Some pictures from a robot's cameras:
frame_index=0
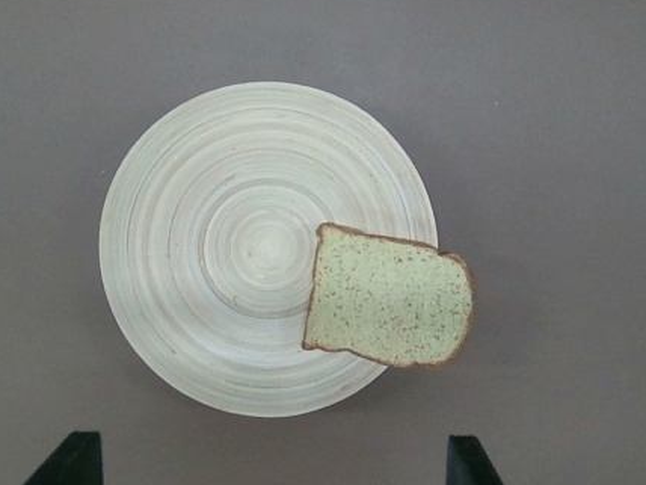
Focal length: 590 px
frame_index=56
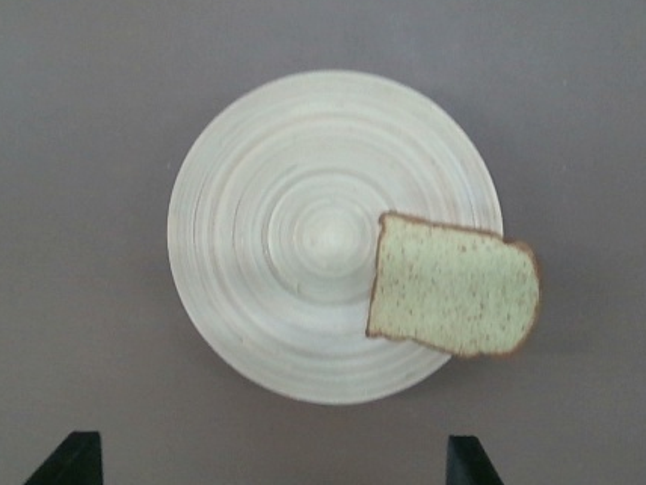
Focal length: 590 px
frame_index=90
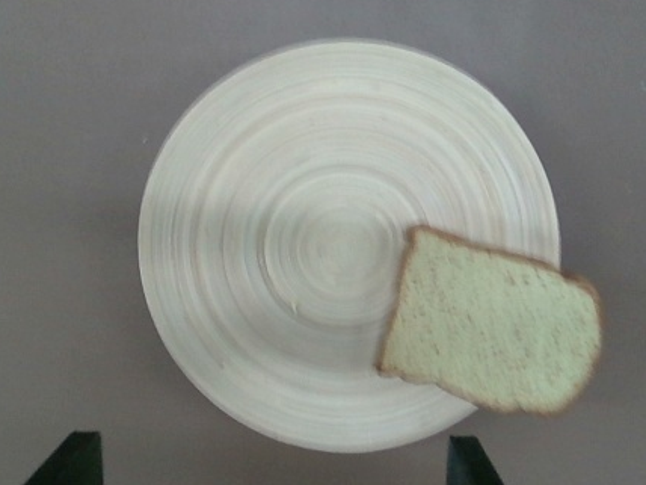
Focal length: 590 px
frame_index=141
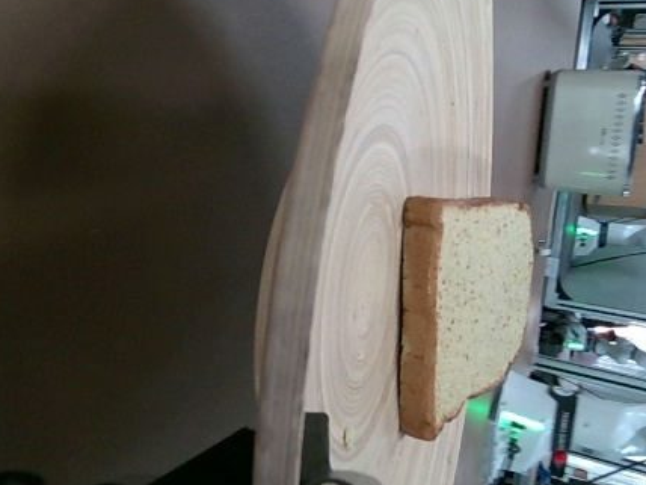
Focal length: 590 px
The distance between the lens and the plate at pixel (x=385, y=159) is 22.1 cm.
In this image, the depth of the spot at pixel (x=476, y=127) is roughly 32.2 cm.
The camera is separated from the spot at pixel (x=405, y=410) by 26.9 cm.
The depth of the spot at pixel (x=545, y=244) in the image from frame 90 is 41.4 cm.
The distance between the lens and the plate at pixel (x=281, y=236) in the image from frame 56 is 55.4 cm.
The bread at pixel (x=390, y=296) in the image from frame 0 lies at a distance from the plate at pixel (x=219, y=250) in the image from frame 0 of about 16.4 cm.
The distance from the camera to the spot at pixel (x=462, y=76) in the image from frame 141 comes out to 27.9 cm.
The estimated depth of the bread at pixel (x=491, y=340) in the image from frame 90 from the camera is 41.2 cm.
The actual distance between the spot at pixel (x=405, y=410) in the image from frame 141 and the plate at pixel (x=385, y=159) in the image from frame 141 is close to 11.9 cm.
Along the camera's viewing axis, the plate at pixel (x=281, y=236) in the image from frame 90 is 44.4 cm out.
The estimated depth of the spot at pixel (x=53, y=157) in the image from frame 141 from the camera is 18.0 cm.
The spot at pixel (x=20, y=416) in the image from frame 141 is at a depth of 18.4 cm.
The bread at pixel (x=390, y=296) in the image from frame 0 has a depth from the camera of 50.9 cm.
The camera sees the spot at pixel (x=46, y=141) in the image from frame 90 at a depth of 44.2 cm.
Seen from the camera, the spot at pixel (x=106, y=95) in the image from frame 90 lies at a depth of 43.4 cm.
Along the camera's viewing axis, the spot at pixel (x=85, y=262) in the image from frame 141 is 19.8 cm out.
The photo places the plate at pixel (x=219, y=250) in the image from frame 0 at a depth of 54.6 cm.
